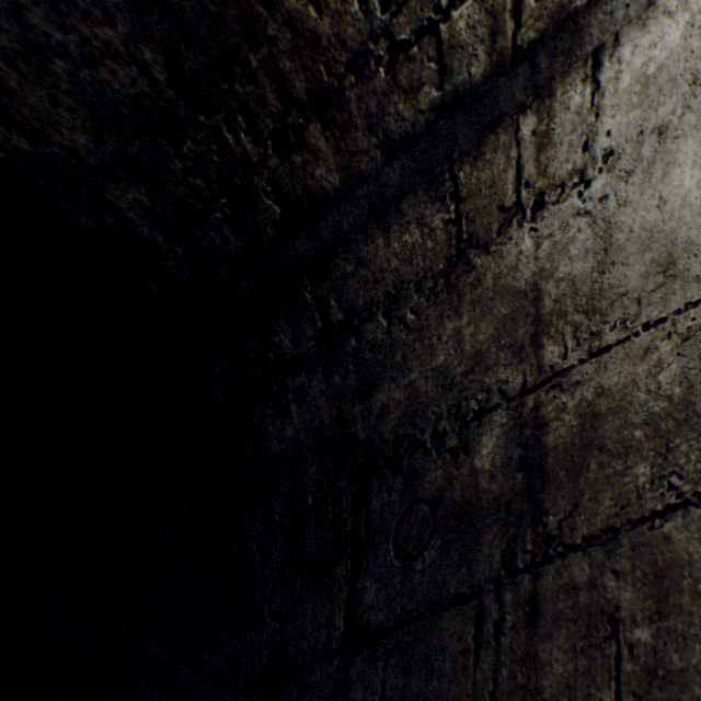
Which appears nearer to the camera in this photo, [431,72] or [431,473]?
[431,72]

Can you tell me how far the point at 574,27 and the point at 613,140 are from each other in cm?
17

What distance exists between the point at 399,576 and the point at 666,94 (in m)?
0.94

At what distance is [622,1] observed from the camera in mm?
465

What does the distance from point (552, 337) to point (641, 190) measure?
10.7 inches

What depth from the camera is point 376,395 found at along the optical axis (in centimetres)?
72

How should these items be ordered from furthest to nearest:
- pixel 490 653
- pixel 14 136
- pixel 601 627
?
pixel 490 653
pixel 601 627
pixel 14 136

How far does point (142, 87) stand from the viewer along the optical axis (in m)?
0.44

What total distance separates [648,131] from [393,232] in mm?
422

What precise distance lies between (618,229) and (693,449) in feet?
1.26

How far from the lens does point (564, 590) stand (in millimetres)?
601

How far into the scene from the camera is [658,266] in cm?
60

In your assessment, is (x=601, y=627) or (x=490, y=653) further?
(x=490, y=653)

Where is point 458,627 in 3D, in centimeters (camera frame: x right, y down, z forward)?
(20, 51, 65)

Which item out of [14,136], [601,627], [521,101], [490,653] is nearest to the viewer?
[14,136]

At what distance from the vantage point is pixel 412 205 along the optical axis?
586 mm

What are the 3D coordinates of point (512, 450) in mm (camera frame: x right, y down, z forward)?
(308, 191, 669)

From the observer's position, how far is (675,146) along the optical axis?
1.82 ft

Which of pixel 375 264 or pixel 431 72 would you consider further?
pixel 375 264

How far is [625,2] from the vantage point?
0.47 metres

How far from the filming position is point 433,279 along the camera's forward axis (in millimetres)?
646

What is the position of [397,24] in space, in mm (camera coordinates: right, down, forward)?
(60, -423, 455)

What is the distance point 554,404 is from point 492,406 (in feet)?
0.35
